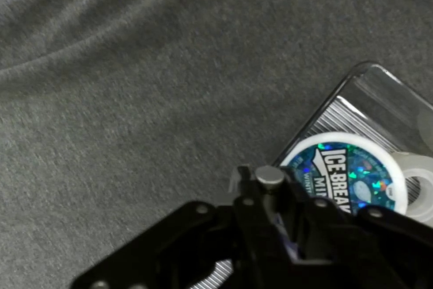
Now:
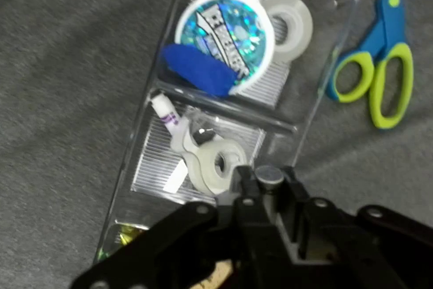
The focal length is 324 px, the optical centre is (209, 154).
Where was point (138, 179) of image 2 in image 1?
hidden
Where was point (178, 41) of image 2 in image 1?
hidden
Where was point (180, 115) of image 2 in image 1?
hidden
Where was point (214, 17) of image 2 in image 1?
[335, 161]
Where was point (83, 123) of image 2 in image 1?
[147, 208]
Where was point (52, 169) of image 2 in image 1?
[99, 242]
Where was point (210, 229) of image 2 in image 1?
on the gripper
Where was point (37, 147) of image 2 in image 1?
[93, 215]
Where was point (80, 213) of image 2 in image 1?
out of view
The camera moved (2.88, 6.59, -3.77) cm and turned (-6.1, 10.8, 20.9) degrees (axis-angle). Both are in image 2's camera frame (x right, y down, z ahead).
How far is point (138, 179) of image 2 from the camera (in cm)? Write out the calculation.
In image 1: hidden, so can't triangulate
Depth ≈ 30.2 cm
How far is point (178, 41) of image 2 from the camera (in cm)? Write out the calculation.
In image 1: hidden, so can't triangulate
Depth ≈ 25.6 cm
